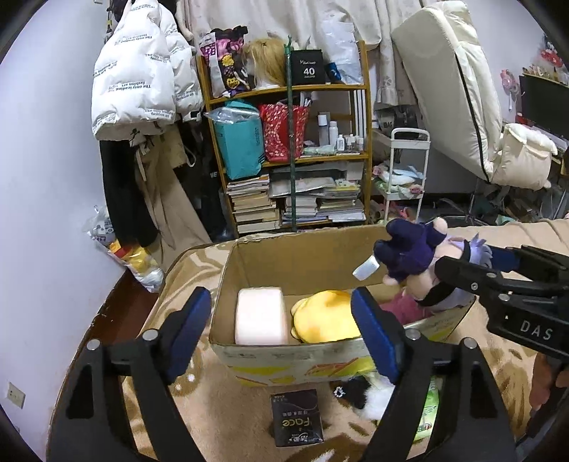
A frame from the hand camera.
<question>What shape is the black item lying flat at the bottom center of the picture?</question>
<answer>It is rectangular.</answer>
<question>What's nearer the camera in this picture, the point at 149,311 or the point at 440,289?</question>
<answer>point at 440,289</answer>
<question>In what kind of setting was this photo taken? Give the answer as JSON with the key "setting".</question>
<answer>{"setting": "cluttered room inside a home"}</answer>
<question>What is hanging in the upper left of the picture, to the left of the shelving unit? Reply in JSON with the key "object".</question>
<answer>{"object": "white puffy jacket"}</answer>
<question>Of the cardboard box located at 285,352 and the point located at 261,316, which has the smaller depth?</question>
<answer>cardboard box</answer>
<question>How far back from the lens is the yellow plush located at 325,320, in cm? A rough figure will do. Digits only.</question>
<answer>22</answer>
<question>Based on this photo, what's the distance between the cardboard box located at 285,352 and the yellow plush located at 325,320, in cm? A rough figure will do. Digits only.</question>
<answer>9</answer>
